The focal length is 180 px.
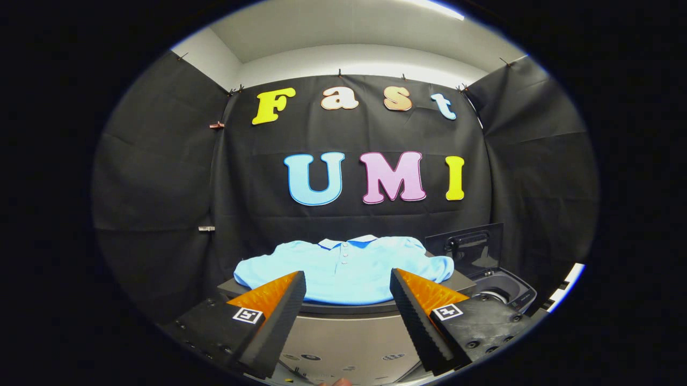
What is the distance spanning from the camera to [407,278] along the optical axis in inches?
4.85

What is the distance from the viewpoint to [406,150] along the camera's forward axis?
942 mm

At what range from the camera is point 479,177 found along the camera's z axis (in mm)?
936

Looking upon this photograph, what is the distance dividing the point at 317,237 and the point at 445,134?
1.09 metres

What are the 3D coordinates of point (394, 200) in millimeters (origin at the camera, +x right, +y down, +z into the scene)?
(257, -1, 931)

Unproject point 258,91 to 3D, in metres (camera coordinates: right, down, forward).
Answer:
(-0.645, -0.916, 0.929)

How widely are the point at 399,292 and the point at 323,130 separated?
100.2 centimetres

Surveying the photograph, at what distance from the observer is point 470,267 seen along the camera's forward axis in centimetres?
47.4

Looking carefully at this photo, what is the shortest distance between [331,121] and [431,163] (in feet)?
2.15

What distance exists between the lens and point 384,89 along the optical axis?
0.96m

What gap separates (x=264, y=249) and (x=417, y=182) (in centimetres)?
99.1

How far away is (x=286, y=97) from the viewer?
936mm

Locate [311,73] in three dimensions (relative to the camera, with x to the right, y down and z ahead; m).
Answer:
(-0.262, -1.089, 0.953)

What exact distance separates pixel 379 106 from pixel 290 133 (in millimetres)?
584

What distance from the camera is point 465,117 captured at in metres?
0.96

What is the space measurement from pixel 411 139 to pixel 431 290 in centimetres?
103.7

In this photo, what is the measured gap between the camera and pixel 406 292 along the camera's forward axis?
0.330 ft

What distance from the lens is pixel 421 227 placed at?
923 millimetres
